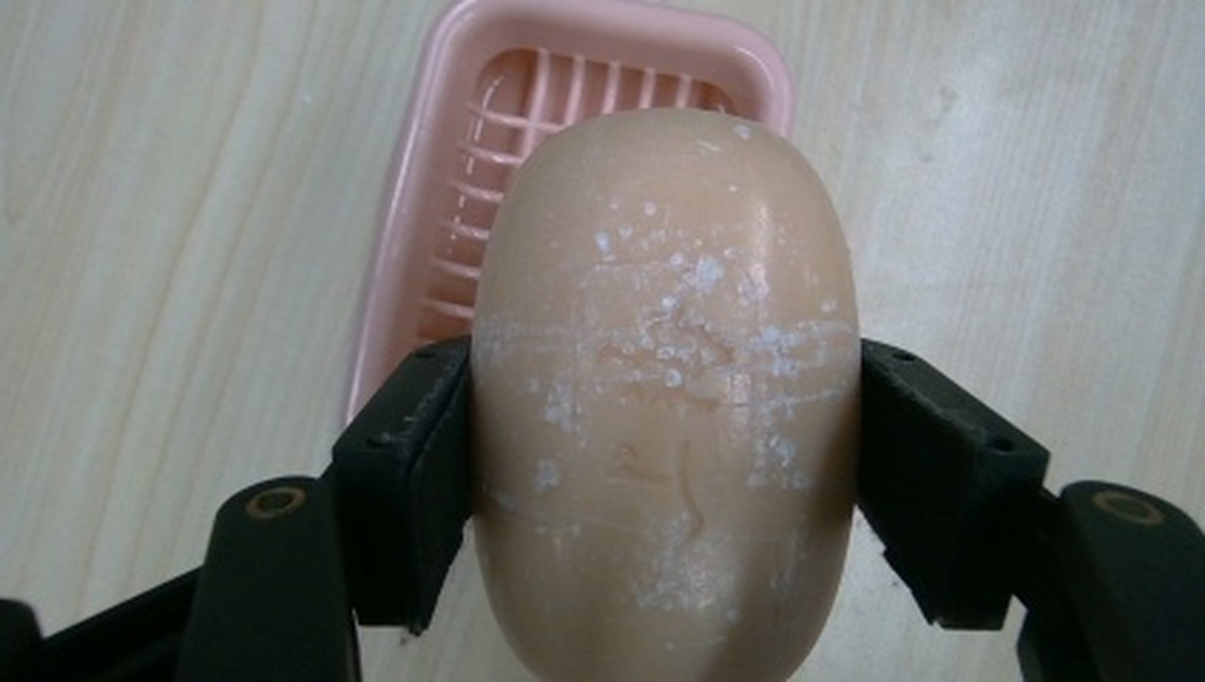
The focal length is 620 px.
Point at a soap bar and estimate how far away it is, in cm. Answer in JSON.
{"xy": [666, 322], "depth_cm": 7.4}
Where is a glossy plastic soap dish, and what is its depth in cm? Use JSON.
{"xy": [538, 63], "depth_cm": 15.1}
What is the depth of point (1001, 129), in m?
0.164
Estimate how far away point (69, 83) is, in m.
0.175
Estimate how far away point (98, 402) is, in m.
0.171
